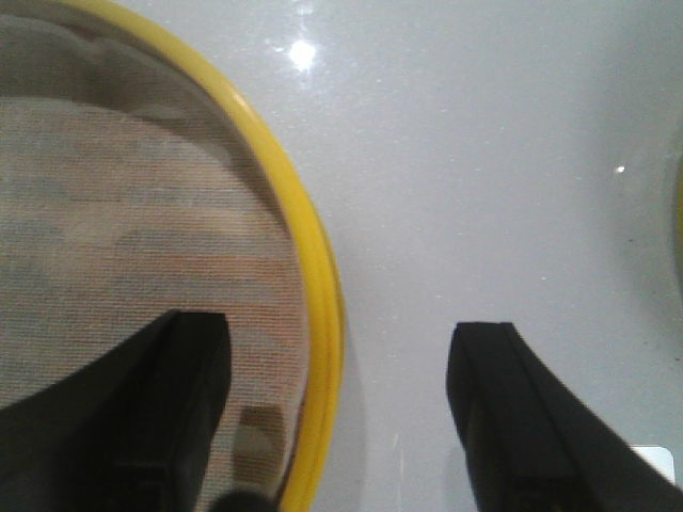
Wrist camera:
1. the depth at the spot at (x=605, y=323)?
19.7 cm.
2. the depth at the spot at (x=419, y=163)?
20.8 cm.
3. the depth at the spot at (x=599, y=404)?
19.3 cm.
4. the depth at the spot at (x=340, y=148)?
21.0 cm.
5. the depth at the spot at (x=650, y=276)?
19.9 cm.
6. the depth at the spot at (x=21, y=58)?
18.2 cm.
